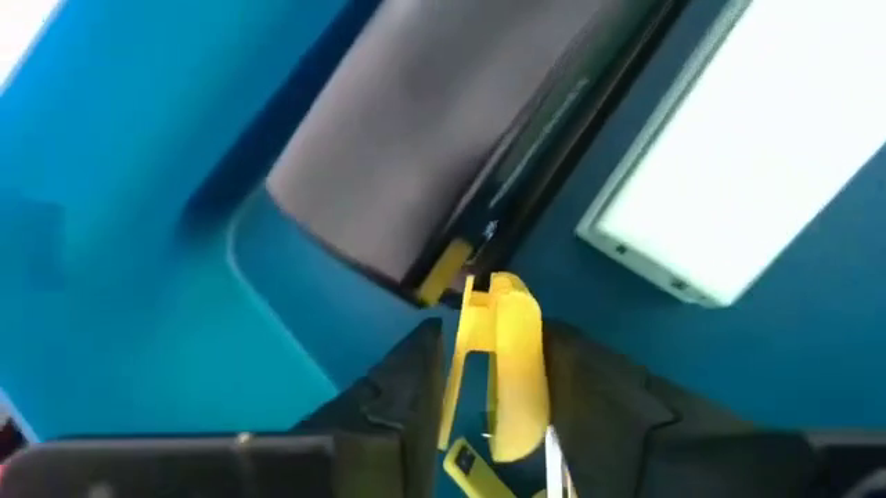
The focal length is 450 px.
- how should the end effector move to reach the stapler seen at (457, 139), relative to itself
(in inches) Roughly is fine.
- Left by 0 in, up by 2 in, back by 1 in
